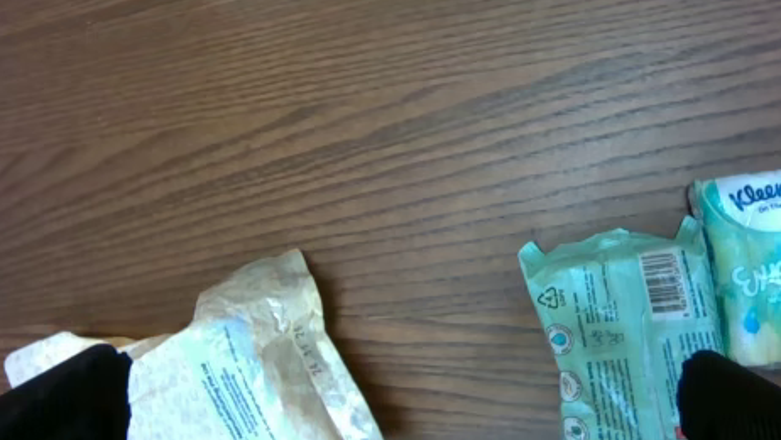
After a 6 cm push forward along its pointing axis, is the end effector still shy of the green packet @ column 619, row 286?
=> yes
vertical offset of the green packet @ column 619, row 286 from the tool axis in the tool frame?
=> down by 6.8 cm
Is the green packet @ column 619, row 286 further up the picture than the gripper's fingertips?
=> yes
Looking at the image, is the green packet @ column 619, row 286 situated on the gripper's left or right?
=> right
